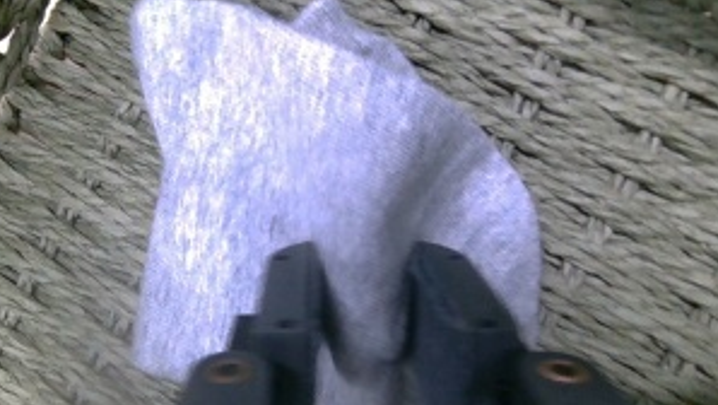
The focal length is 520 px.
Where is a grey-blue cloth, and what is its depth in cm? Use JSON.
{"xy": [273, 177], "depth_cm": 9.6}
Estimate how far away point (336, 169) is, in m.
0.093
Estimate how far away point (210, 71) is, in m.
0.096
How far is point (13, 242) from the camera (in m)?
0.128
